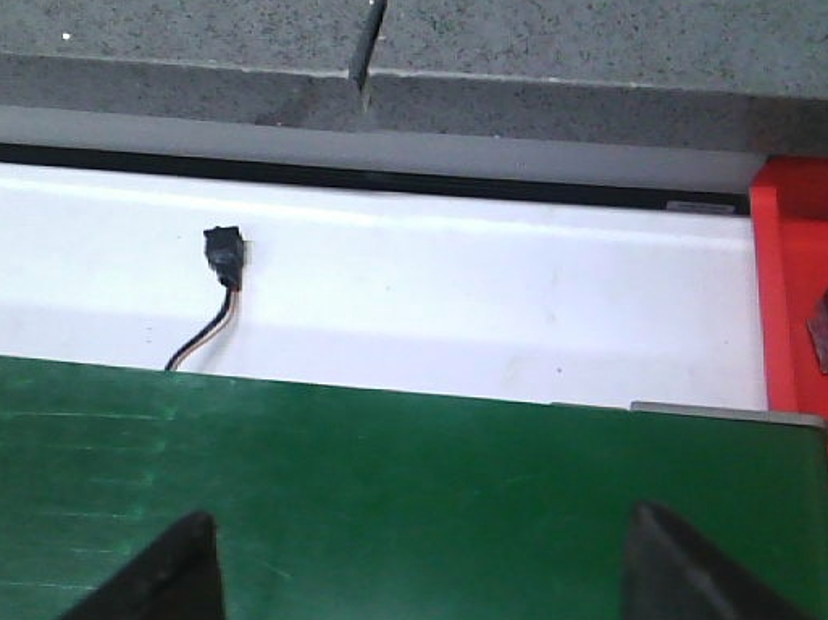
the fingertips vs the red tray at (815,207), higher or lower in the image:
Lower
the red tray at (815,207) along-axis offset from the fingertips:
356 mm
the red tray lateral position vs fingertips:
Right by 219 mm
